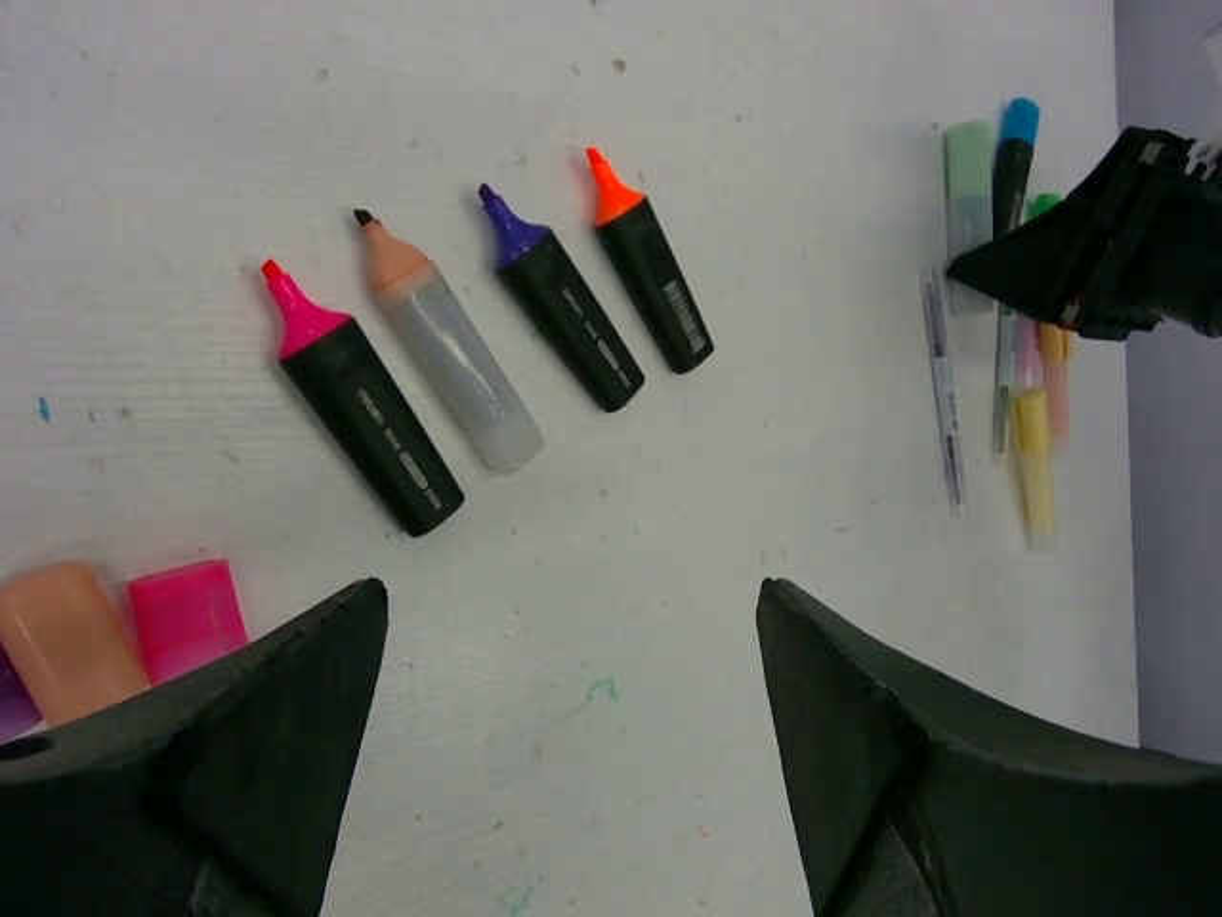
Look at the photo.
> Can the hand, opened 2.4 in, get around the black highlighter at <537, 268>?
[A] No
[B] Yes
[B]
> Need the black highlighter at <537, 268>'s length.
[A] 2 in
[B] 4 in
[B]
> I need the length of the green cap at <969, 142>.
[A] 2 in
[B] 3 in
[A]
